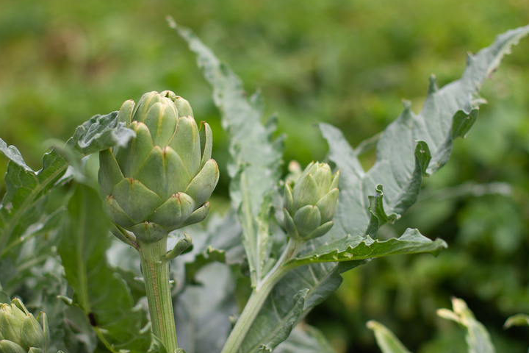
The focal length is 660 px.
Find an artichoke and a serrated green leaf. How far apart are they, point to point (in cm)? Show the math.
Artichoke: pixel (159, 168), depth ≈ 40.3 cm
Serrated green leaf: pixel (390, 171), depth ≈ 52.0 cm
Offset in the image plane ≈ 16.6 cm
Depth offset = 52.0 - 40.3 = 11.7 cm
Straight-line distance = √(offset in the image plane² + depth offset²) = √(16.6² + 11.7²) = 20.3 cm
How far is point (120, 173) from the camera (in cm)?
40.8
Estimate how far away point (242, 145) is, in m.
0.562
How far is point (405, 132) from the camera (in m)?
0.529
